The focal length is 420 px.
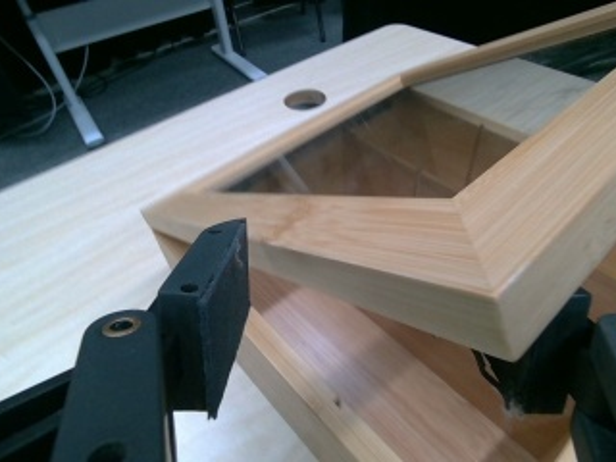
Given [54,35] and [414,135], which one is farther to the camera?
[54,35]

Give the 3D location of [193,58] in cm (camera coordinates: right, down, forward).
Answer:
(-61.4, -92.7, 224.0)

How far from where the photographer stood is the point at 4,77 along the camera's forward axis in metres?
1.61

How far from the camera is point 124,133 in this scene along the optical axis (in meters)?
1.73

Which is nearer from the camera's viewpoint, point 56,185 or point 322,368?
point 322,368

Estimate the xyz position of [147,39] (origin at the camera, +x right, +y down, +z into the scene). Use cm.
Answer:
(-88.9, -106.2, 230.7)

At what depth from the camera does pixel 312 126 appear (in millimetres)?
301

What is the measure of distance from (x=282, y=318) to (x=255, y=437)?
0.260 feet

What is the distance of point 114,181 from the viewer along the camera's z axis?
413 millimetres

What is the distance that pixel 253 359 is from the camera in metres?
0.21

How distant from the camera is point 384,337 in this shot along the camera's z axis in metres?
0.27

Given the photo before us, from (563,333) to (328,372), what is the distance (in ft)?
0.65

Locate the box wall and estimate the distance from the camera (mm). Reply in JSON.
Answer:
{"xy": [360, 384], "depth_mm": 250}

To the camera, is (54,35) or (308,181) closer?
(308,181)

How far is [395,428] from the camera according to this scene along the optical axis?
23.0 centimetres

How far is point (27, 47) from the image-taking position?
1.93m

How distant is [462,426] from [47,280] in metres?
0.31

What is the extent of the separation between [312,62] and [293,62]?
5.402 ft
